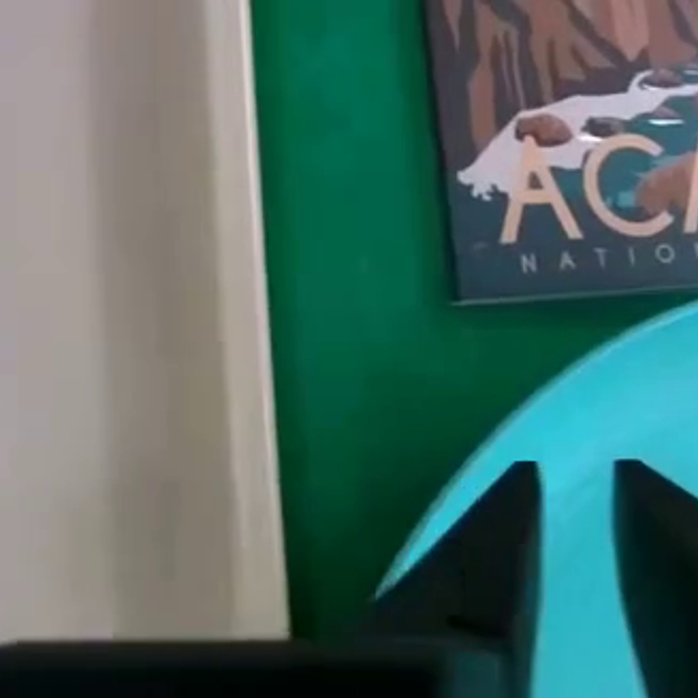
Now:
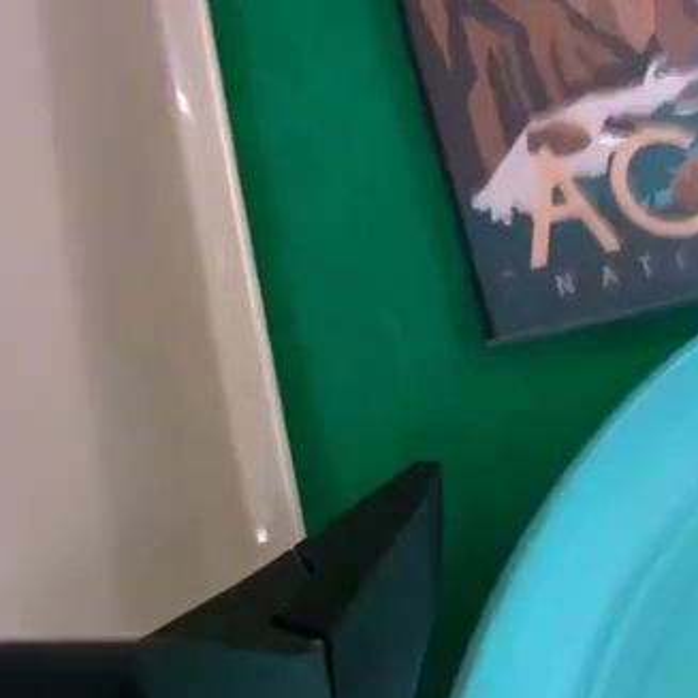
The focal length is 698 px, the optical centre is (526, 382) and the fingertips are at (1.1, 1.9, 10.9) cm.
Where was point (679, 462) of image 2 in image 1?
[592, 436]
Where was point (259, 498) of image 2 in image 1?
[242, 445]
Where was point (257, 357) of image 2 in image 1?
[255, 306]
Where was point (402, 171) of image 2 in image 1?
[400, 135]
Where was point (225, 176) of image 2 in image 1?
[245, 127]
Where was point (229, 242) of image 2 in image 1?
[242, 193]
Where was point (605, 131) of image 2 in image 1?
[585, 129]
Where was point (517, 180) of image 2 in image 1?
[501, 162]
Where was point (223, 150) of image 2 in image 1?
[245, 100]
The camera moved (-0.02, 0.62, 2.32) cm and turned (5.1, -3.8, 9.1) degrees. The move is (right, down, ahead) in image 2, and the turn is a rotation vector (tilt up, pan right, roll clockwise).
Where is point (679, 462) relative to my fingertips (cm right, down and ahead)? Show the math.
Same point in image 1: (592, 436)
Lens distortion: small, but the parallax is too slight for a reliable depth
Depth ≈ 14.0 cm
Right of the camera = (x - centre x) × depth / focal length = (679 - 526) × 14.0 / 698 = 3.1 cm
Down from the camera = (y - centre y) × depth / focal length = (462 - 382) × 14.0 / 698 = 1.6 cm
From the fingertips = (right, down, depth) - fingertips = (3.1, 1.6, 14.0) - (1.1, 1.9, 10.9) = (2.0, -0.3, 3.1) cm
If I closed now, would that point be between the fingertips? no
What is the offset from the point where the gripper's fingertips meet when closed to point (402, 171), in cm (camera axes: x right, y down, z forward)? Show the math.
Same point in image 1: (400, 135)
Lens distortion: small
Corrected for the turn = (400, 135) rotated by (-5.1, 3.8, -9.1) degrees = (419, 223)
Shift in y = 223 - 171 = 52 px
Pixels from centre = 223 - 382 = -159 px
Depth = (focal length × move down - pixels from centre × move ahead) / shift = (698 × 0.62 - (-159) × 2.32) / 52 = (432.76 - (-368.88)) / 52 = 801.64 / 52 = 15.4 cm
Right of the camera = (x - centre x) × depth / focal length = (402 - 526) × 15.4 / 698 = -2.7 cm
Down from the camera = (y - centre y) × depth / focal length = (171 - 382) × 15.4 / 698 = -4.7 cm
From the fingertips = (right, down, depth) - fingertips = (-2.7, -4.7, 15.4) - (1.1, 1.9, 10.9) = (-3.8, -6.6, 4.5) cm
If I closed now, would that point be between the fingertips? no
